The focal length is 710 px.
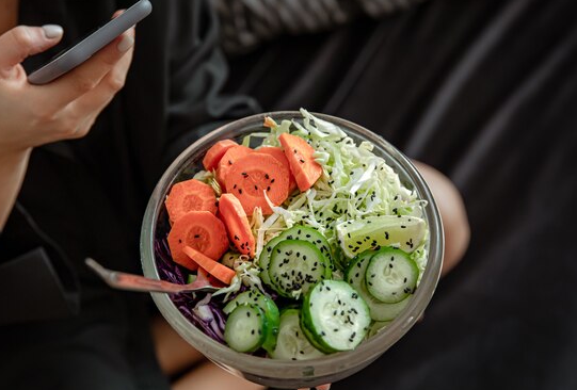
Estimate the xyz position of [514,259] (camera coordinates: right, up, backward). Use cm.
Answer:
(44, -13, -139)

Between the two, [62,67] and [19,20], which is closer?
[62,67]

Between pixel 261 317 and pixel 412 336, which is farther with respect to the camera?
pixel 412 336

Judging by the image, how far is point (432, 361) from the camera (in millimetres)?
1284

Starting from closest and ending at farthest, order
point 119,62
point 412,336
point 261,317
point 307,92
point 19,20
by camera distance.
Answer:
point 261,317 → point 119,62 → point 19,20 → point 412,336 → point 307,92

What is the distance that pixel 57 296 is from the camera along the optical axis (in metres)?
1.11

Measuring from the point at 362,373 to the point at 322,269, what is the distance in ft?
2.01

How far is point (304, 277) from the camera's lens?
0.70 metres

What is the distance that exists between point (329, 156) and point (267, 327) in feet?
0.71

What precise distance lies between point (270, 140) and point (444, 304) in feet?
2.18

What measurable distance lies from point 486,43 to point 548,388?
79cm

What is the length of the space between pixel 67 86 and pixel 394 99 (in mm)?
911

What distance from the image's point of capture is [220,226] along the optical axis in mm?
734

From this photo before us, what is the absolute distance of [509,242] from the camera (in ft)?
4.60

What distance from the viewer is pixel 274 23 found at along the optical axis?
1554mm

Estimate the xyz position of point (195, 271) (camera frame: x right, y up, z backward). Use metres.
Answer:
(-0.10, -0.08, -0.75)

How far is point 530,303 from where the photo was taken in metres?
1.34

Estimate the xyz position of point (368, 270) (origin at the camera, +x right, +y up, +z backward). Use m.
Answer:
(0.08, -0.08, -0.71)

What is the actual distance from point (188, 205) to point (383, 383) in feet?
2.15

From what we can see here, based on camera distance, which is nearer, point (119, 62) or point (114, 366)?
point (119, 62)

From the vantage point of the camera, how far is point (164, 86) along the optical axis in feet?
3.69

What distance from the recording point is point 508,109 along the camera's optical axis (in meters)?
1.54

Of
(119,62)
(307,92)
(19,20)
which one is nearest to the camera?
(119,62)
